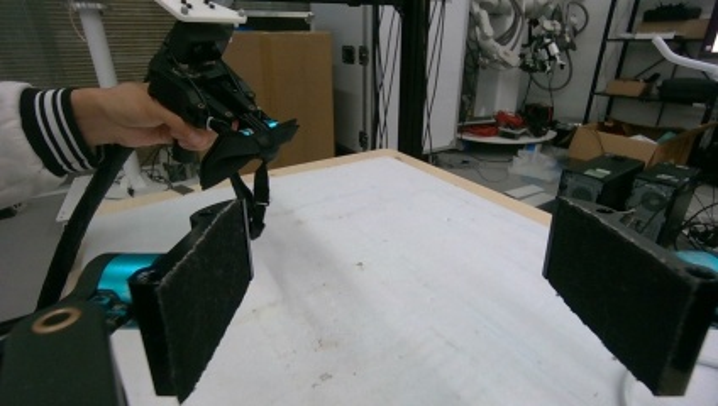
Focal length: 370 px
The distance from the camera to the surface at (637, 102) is 2.73 metres.
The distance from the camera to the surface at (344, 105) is 2.46 metres.
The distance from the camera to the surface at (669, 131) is 2.20 metres.
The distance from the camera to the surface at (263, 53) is 1.82 metres.
